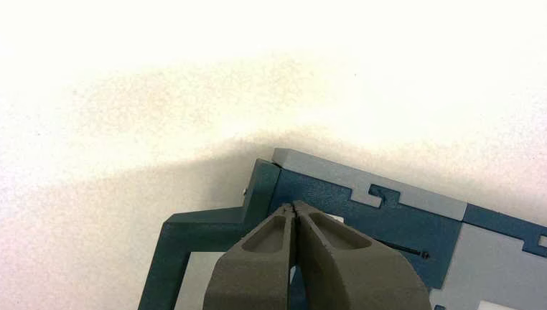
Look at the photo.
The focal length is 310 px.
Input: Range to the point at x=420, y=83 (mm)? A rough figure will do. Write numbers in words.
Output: Two hundred forty-four millimetres
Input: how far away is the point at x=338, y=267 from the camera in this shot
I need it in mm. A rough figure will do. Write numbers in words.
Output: Seventy-seven millimetres
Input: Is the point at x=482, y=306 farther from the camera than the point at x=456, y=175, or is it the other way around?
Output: The point at x=456, y=175
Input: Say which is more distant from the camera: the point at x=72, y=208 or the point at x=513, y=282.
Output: The point at x=72, y=208
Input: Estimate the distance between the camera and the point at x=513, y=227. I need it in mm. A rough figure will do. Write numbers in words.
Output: One hundred sixty-three millimetres
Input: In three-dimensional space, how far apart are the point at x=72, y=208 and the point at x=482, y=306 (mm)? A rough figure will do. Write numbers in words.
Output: Two hundred sixty-eight millimetres
